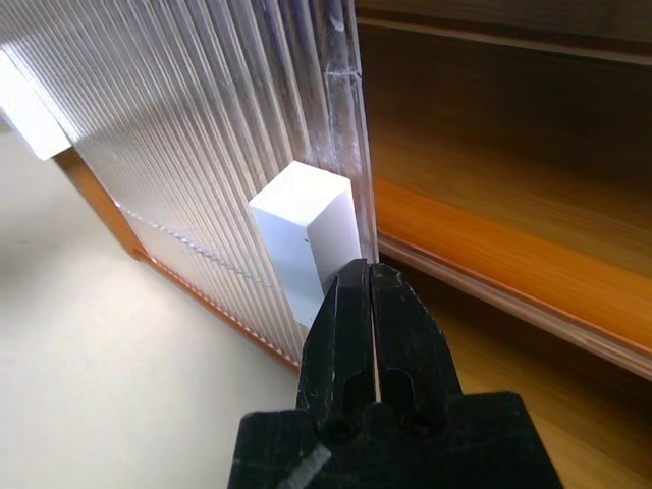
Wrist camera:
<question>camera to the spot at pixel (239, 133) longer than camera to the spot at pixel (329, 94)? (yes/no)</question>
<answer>Yes</answer>
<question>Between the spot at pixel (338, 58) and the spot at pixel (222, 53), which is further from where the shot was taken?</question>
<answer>spot at pixel (222, 53)</answer>
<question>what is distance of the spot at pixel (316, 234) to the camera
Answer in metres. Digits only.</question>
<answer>0.103</answer>
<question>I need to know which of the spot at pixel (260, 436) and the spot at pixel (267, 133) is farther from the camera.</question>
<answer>spot at pixel (267, 133)</answer>
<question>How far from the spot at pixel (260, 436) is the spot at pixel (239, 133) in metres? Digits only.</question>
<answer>0.101</answer>
